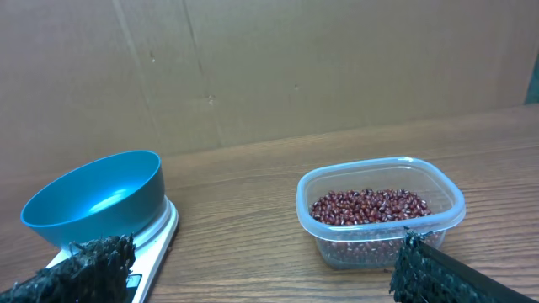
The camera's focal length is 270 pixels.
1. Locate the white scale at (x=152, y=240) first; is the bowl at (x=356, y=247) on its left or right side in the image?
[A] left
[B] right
[B] right
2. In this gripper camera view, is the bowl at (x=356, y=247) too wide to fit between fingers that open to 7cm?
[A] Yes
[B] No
[A] Yes
